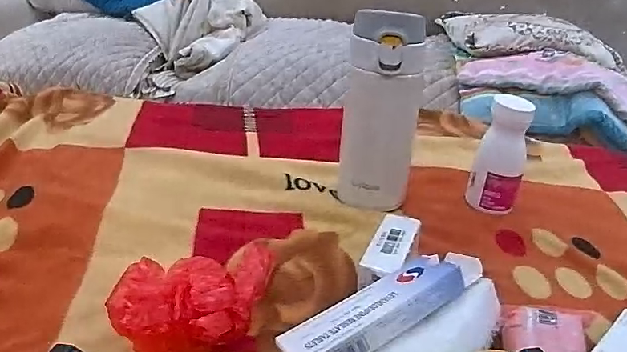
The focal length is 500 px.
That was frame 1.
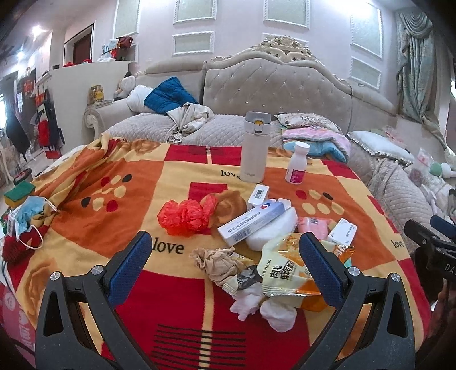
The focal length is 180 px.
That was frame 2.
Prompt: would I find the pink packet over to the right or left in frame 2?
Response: right

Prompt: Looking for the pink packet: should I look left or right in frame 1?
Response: right

